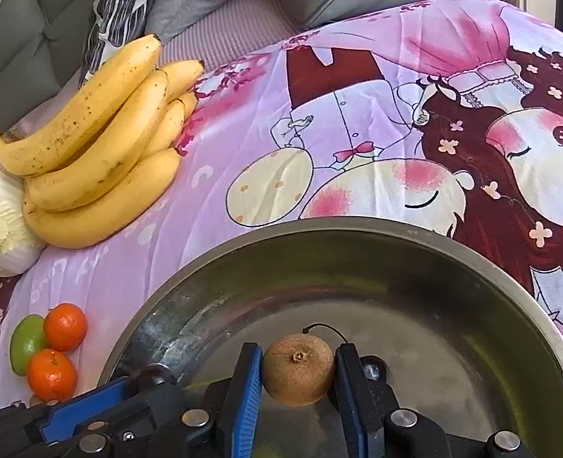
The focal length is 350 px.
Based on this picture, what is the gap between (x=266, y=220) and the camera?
0.661 ft

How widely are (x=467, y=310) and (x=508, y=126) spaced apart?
0.433 feet

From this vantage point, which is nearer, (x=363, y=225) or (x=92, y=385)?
(x=363, y=225)

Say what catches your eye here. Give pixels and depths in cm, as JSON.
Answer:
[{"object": "brown kiwi", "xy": [298, 370], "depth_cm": 10.3}]

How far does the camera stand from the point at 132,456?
2.51 inches

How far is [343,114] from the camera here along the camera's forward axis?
240 mm

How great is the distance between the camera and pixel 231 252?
0.167 metres

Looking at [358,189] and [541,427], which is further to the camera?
[358,189]

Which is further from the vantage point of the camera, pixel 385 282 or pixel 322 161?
pixel 322 161

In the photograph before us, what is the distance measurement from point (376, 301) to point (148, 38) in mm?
252

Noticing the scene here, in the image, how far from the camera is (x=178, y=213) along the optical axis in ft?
0.789

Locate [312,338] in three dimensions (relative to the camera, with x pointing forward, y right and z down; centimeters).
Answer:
(11.3, 1.1, 3.7)

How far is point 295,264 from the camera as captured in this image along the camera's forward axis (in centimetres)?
16.4

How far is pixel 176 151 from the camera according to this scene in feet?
0.904

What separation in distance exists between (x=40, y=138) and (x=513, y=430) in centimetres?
35.7

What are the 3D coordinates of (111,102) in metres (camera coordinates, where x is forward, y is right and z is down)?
(0.236, -0.134, -0.102)

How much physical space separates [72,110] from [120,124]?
0.044 m

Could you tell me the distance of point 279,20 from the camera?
1.322 feet
